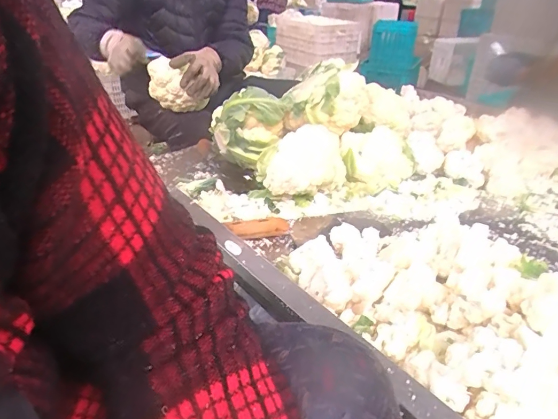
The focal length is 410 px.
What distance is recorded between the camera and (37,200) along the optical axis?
0.545 feet

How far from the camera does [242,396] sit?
0.833 feet

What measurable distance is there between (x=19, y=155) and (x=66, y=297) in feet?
0.283

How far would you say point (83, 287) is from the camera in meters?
0.216

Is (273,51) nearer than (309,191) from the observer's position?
No

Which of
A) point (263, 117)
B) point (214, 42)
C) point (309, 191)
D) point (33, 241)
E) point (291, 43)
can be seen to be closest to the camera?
point (33, 241)

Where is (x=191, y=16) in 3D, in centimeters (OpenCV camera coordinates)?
(-25.2, -55.5, 118.2)

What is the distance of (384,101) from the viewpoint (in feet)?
2.969

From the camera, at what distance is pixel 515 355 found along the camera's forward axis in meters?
0.378

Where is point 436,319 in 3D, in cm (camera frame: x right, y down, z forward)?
(18.1, 12.6, 47.2)

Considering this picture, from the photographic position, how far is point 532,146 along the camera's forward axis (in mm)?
827

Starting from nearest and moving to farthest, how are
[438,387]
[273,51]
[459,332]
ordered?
[438,387]
[459,332]
[273,51]

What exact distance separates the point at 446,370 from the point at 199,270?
259 mm

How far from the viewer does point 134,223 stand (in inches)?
8.85

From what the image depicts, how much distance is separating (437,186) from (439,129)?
19.8cm

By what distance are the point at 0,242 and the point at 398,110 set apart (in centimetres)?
87.3

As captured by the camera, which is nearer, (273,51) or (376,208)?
(376,208)

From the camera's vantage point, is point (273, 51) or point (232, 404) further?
point (273, 51)

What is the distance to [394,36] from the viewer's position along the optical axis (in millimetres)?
2484

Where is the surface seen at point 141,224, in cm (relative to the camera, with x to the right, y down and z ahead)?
(-7.7, 0.9, 23.0)

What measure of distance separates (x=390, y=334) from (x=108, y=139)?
13.57 inches

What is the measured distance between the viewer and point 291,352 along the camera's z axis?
32.5 cm

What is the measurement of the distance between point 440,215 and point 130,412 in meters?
0.622
